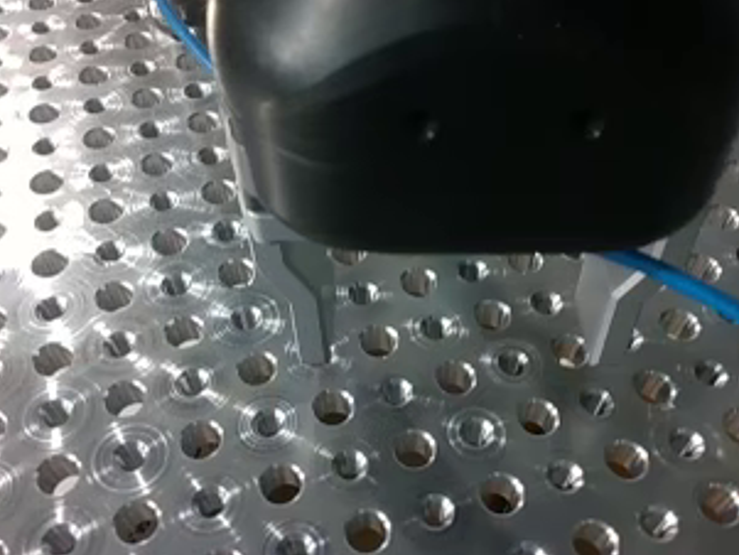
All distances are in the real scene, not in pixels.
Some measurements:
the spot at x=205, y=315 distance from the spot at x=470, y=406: 2.6 in
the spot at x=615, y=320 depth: 6.0 in
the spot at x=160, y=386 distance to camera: 6.5 in
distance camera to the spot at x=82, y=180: 8.1 in
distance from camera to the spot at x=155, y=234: 7.6 in
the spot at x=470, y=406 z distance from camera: 6.4 in
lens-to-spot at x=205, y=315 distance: 7.0 in
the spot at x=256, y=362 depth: 6.8 in
